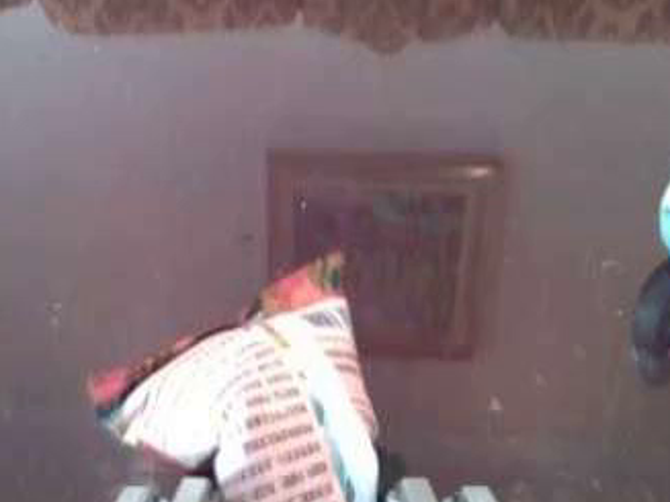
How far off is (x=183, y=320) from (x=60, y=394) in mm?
60

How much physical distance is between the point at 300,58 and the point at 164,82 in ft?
0.34

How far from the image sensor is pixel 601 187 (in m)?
0.40

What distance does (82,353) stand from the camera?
27.6cm

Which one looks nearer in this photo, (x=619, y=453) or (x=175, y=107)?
(x=619, y=453)

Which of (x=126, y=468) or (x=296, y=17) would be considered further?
(x=296, y=17)

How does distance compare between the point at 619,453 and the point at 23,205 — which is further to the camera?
the point at 23,205

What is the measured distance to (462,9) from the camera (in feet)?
1.97

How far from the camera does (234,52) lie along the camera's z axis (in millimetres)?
519

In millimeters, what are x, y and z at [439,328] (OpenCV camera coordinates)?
(45, 26, 304)

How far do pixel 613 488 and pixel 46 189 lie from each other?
0.997 feet

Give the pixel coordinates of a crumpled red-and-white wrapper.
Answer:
[263, 406]

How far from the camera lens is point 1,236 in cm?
33.3

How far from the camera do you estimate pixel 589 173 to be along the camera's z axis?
1.335ft

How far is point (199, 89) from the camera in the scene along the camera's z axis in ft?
1.55

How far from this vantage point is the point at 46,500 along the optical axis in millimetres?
223

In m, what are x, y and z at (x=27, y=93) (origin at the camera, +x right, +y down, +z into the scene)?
(-0.222, -0.086, 0.456)

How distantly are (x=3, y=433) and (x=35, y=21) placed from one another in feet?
1.32
